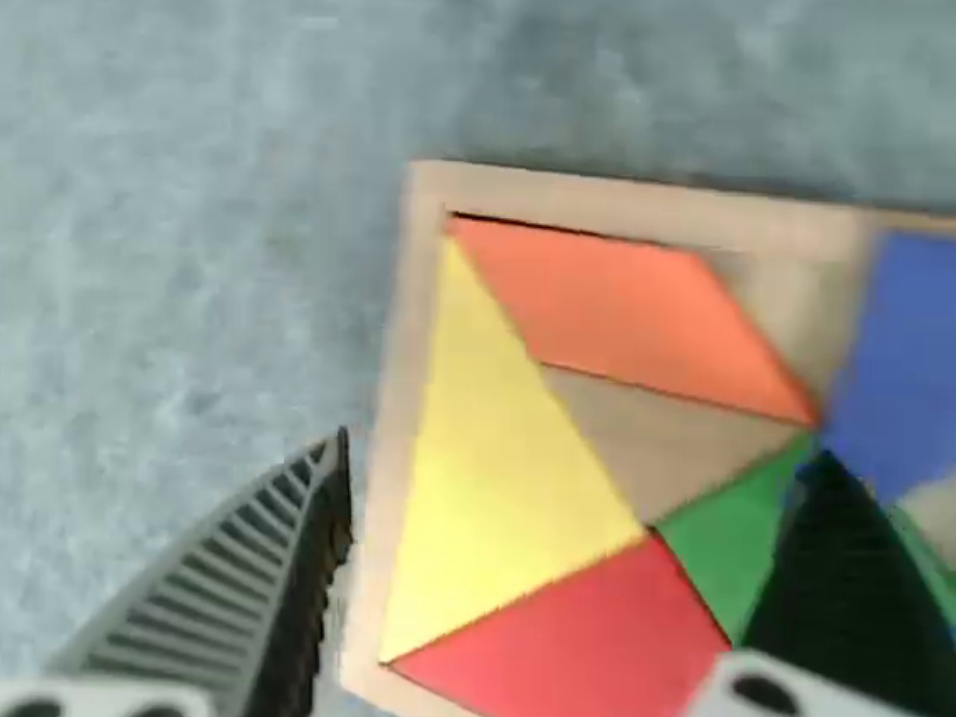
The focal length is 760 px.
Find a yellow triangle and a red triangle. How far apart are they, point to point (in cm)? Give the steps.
Yellow triangle: at (513, 504), depth ~ 16.0 cm
Red triangle: at (610, 647), depth ~ 15.3 cm
Gap in the image plane ~ 3.3 cm
Depth gap = 16.0 - 15.3 = 0.7 cm
Distance = sqrt(gap in the image plane**2 + depth gap**2) = sqrt(3.3**2 + 0.7**2) = 3.4 cm
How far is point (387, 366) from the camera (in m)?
0.171
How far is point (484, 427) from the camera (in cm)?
16.1
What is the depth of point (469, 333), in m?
0.160
